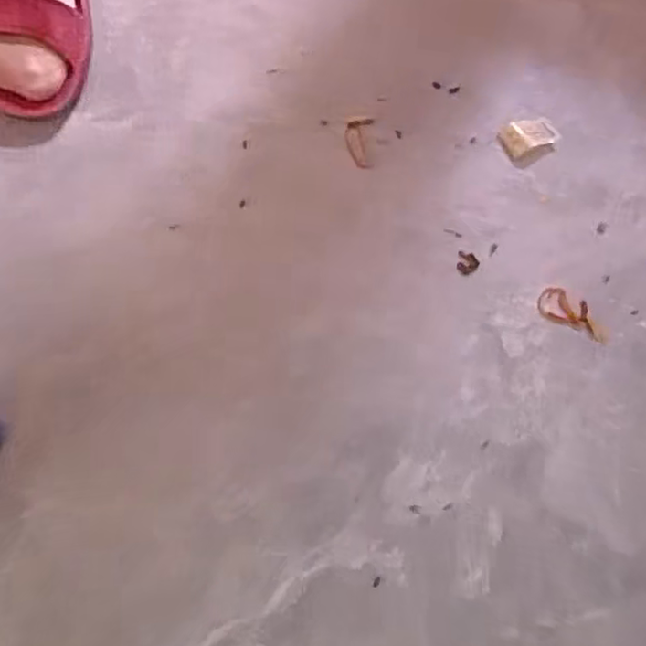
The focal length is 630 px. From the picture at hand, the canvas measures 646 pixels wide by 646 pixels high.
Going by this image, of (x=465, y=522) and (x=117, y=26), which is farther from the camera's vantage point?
(x=117, y=26)

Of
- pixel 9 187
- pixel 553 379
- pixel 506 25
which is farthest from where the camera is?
pixel 506 25

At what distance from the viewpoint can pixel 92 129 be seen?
0.478 metres

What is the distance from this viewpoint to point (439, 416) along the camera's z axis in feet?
1.362

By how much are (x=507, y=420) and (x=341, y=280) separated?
0.488 feet

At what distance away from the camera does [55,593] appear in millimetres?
385

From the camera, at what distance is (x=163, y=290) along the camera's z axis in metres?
0.448

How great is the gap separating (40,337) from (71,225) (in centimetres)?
8.5

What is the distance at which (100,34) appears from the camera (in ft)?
1.656

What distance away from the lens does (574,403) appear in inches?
16.43

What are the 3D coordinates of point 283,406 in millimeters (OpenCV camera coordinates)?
(-26, 56, 422)

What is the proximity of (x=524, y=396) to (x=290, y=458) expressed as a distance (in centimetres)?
16.0

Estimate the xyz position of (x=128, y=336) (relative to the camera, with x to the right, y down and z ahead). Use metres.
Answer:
(-0.134, 0.009, 0.435)

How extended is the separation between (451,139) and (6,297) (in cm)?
33.8

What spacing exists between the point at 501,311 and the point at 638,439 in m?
0.120

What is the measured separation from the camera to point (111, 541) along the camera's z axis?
1.287 feet

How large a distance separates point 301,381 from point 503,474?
0.474ft

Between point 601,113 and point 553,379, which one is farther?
point 601,113

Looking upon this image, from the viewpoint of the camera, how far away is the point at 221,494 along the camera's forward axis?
401mm

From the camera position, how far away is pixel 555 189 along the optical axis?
45.9cm

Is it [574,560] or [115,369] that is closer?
[574,560]

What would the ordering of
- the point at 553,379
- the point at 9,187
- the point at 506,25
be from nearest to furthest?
the point at 553,379, the point at 9,187, the point at 506,25

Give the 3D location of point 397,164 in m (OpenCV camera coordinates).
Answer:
(0.056, -0.119, 0.472)
